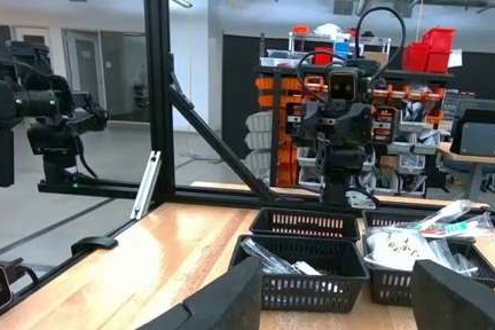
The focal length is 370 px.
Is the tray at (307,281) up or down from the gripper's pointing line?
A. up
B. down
B

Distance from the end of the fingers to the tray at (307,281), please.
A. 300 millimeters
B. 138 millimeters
A

